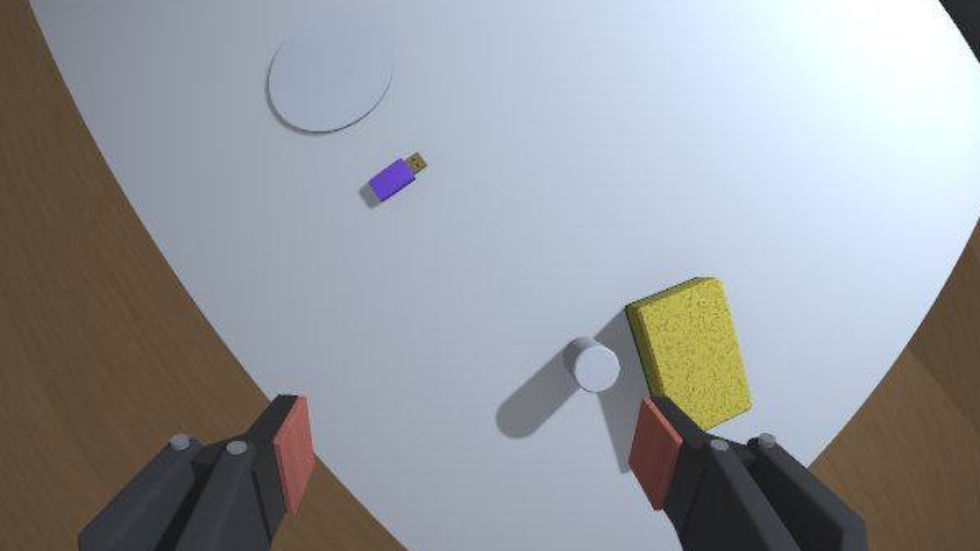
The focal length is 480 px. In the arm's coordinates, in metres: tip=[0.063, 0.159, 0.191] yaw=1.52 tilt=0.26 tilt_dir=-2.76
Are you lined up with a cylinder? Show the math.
Cylinder: pixel (591, 364)
Going straight down, the gripper lands at: (488, 339)
Gap right in the image ≈ 0.065 m
Gap up in the image ≈ -0.009 m
Image right, in the arm's axes = (cos(yaw), sin(yaw)) = (cos(1.52), sin(1.52)) = (0.051, 0.999)
Image up, in the arm's axes = (-sin(yaw), cos(yaw)) = (-0.999, 0.051)
Move = gap right * image right + gap up * image up = 0.065 * (0.051, 0.999) + (-0.009) * (-0.999, 0.051) = (0.012, 0.064) m
Target = tip + move = (0.063, 0.159) + (0.012, 0.064) = (0.075, 0.223) m
Distance to move = sqrt(0.012^2 + 0.064^2) = 0.065 m
Lined up (within 0.02 m)? 0.065 >= 0.02, so no
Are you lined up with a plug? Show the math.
Plug: pixel (396, 176)
Going straight down, the gripper lands at: (488, 339)
Gap right in the image ≈ -0.066 m
Gap up in the image ≈ 0.114 m
Image right, in the arm's axes = (cos(yaw), sin(yaw)) = (cos(1.52), sin(1.52)) = (0.051, 0.999)
Image up, in the arm's axes = (-sin(yaw), cos(yaw)) = (-0.999, 0.051)
Move = gap right * image right + gap up * image up = -0.066 * (0.051, 0.999) + 0.114 * (-0.999, 0.051) = (-0.117, -0.060) m
Target = tip + move = (0.063, 0.159) + (-0.117, -0.060) = (-0.054, 0.099) m
Distance to move = sqrt((-0.117)^2 + (-0.060)^2) = 0.131 m
Lined up (within 0.02 m)? 0.131 >= 0.02, so no
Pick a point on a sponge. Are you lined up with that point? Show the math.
Sponge: pixel (691, 350)
Going straight down, the gripper lands at: (488, 339)
Gap right in the image ≈ 0.135 m
Gap up in the image ≈ -0.001 m
Image right, in the arm's axes = (cos(yaw), sin(yaw)) = (cos(1.52), sin(1.52)) = (0.051, 0.999)
Image up, in the arm's axes = (-sin(yaw), cos(yaw)) = (-0.999, 0.051)
Move = gap right * image right + gap up * image up = 0.135 * (0.051, 0.999) + (-0.001) * (-0.999, 0.051) = (0.008, 0.135) m
Target = tip + move = (0.063, 0.159) + (0.008, 0.135) = (0.071, 0.294) m
Distance to move = sqrt(0.008^2 + 0.135^2) = 0.135 m
Lined up (within 0.02 m)? 0.135 >= 0.02, so no
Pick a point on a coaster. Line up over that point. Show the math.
Coaster: pixel (330, 72)
Going straight down, the gripper lands at: (488, 339)
Gap right in the image ≈ -0.121 m
Gap up in the image ≈ 0.200 m
Image right, in the arm's axes = (cos(yaw), sin(yaw)) = (cos(1.52), sin(1.52)) = (0.051, 0.999)
Image up, in the arm's axes = (-sin(yaw), cos(yaw)) = (-0.999, 0.051)
Move = gap right * image right + gap up * image up = -0.121 * (0.051, 0.999) + 0.200 * (-0.999, 0.051) = (-0.206, -0.111) m
Target = tip + move = (0.063, 0.159) + (-0.206, -0.111) = (-0.143, 0.048) m
Distance to move = sqrt((-0.206)^2 + (-0.111)^2) = 0.234 m
Lined up to begin with (within 0.02 m)? 0.234 >= 0.02, so no
